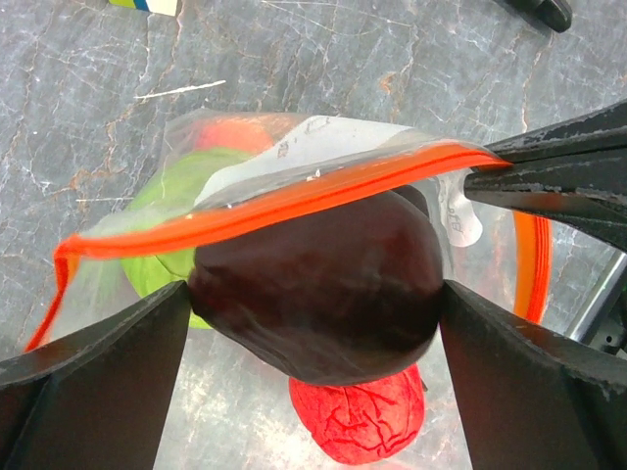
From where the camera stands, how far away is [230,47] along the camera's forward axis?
13.26 inches

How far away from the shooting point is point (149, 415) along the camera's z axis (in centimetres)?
11.2

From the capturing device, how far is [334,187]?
0.104 meters

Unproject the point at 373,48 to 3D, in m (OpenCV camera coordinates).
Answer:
(0.051, -0.158, 0.357)

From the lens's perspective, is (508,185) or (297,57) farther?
(297,57)

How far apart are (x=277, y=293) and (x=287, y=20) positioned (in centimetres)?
29.3

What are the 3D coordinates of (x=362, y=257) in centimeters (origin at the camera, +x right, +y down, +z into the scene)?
(1.5, 0.7, 12.5)

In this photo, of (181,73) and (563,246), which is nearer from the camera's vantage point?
(181,73)

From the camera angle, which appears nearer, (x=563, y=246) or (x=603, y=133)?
(x=603, y=133)

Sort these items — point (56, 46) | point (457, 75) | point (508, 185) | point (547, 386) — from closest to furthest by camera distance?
point (547, 386) → point (508, 185) → point (56, 46) → point (457, 75)

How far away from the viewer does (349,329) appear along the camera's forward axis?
12.5 centimetres

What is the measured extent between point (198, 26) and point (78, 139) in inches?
4.97

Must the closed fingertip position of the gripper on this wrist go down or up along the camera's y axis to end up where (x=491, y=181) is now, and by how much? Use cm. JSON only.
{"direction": "up", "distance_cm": 3.3}

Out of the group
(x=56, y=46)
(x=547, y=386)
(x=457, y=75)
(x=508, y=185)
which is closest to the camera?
(x=547, y=386)

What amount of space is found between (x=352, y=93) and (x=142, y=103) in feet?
0.545

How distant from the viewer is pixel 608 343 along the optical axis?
1.236 feet

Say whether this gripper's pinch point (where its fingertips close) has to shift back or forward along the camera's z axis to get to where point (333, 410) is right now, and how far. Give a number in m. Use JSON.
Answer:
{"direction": "forward", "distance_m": 0.041}

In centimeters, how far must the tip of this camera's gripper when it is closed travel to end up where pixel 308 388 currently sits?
6.9

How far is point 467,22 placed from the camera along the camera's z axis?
373 mm

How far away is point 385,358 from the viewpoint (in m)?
0.129

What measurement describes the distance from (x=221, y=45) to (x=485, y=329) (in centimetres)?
31.1

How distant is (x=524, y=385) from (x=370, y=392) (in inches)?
4.38

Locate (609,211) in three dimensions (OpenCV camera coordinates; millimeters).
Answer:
(73, -6, 102)

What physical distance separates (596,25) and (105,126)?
0.448 metres

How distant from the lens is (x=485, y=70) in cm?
37.4

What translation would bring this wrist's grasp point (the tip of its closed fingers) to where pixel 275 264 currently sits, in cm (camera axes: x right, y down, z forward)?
(-1.1, -1.0, -2.5)

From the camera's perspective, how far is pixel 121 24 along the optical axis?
324mm
